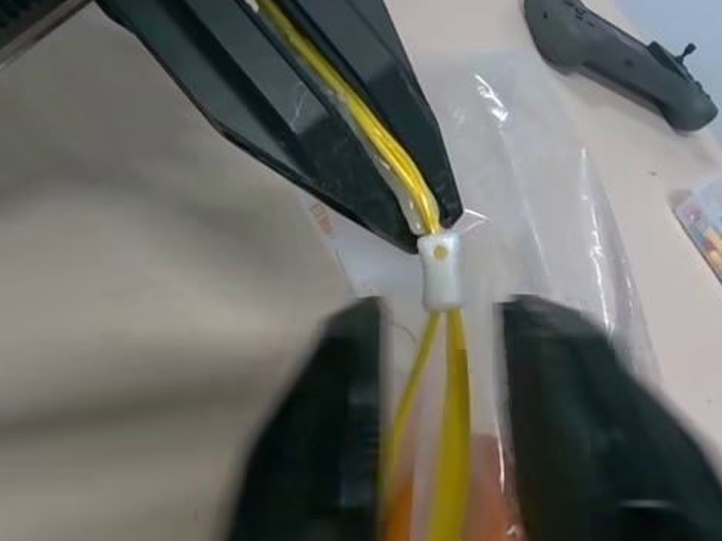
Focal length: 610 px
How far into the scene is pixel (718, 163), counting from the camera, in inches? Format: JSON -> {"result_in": 22}
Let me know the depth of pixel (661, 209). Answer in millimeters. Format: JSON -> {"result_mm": 407}
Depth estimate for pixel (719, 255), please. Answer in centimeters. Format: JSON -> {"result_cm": 40}
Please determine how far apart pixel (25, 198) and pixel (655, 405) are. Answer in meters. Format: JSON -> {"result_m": 0.15}
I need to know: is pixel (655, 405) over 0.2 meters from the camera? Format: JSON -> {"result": false}
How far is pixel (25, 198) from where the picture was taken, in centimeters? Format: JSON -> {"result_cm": 15}
